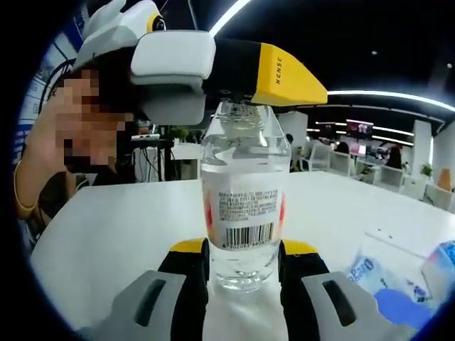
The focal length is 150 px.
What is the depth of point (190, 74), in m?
0.05
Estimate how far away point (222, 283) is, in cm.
10.0
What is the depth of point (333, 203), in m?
0.36
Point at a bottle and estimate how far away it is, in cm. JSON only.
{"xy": [245, 163], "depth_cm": 7.2}
